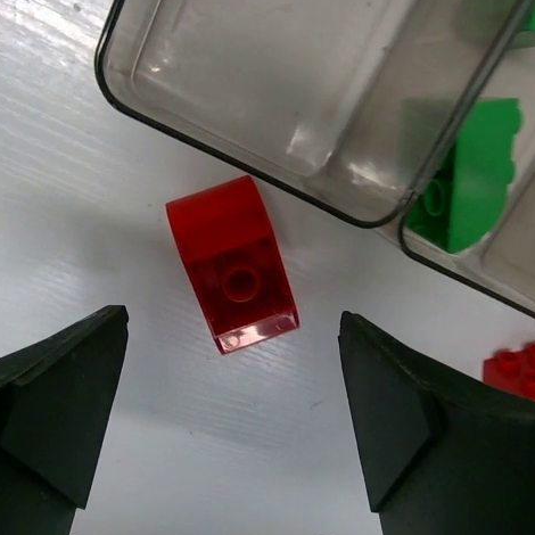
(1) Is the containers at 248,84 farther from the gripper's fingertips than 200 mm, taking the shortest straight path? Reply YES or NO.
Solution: NO
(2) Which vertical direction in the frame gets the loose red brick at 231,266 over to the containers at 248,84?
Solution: Up
